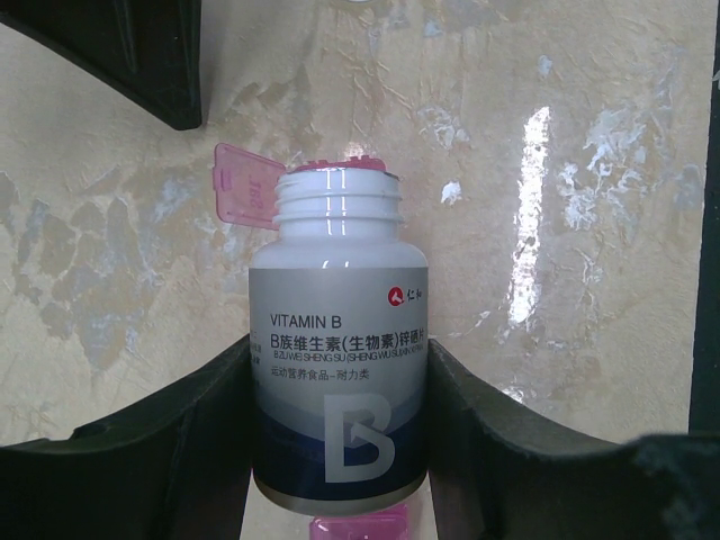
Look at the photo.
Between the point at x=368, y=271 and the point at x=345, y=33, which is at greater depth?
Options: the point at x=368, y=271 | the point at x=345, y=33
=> the point at x=345, y=33
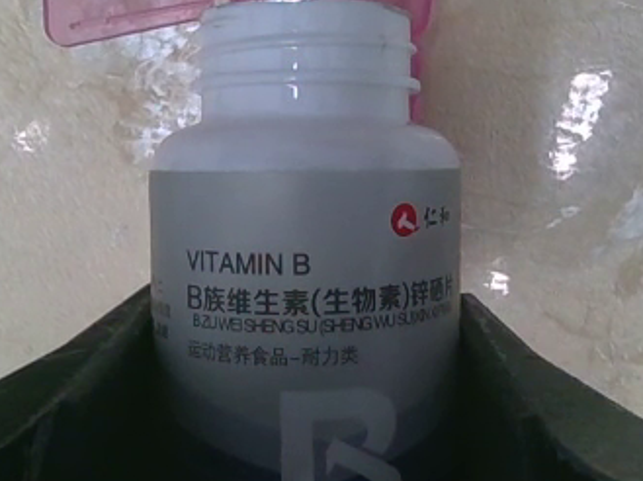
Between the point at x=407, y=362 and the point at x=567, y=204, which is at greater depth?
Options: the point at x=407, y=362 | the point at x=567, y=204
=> the point at x=567, y=204
